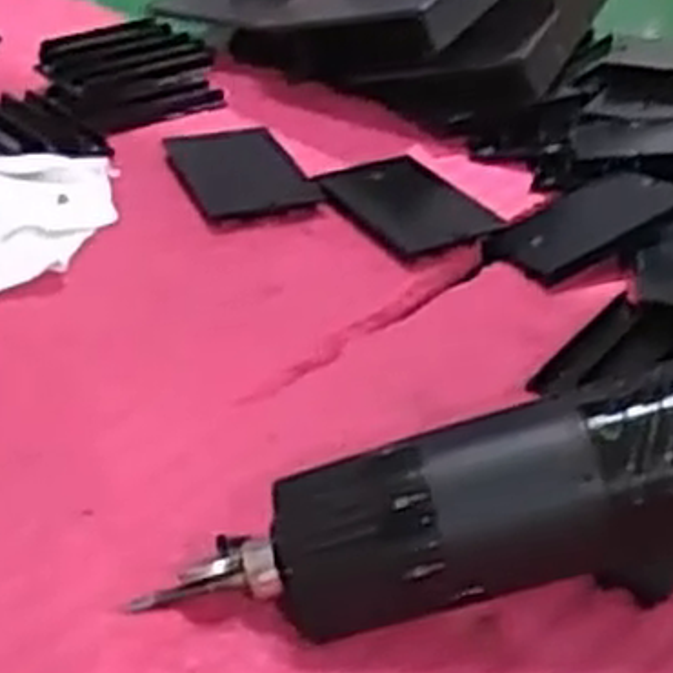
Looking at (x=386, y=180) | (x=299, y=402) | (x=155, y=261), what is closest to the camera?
(x=299, y=402)

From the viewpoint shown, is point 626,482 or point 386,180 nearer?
point 626,482

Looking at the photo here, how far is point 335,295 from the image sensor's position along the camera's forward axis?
37.8 centimetres

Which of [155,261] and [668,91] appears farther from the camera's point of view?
[668,91]

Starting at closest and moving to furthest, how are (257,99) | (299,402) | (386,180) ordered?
1. (299,402)
2. (386,180)
3. (257,99)

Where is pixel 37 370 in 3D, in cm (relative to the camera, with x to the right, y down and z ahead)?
(-7.4, 0.8, 34.2)

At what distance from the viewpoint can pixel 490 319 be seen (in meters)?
0.379

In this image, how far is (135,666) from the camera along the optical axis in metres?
0.265

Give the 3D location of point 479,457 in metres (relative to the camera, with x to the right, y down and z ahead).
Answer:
(0.027, 0.023, 0.264)

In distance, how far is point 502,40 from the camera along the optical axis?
1.583ft

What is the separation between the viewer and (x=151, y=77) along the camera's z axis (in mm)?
488

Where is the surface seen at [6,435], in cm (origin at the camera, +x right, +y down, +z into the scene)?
(-7.6, 2.3, 32.0)

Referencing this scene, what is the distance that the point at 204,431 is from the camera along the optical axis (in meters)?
0.326

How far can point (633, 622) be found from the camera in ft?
0.918

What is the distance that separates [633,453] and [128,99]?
0.270 meters

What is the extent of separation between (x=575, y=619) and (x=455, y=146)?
214 mm

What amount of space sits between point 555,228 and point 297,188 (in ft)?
0.259

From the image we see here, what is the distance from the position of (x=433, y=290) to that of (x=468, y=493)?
131mm

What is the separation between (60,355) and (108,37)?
0.201 m

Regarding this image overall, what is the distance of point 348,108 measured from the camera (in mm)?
493

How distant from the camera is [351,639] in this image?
271 millimetres

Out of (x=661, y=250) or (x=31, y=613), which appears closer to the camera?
(x=31, y=613)

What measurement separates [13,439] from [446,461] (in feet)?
0.360
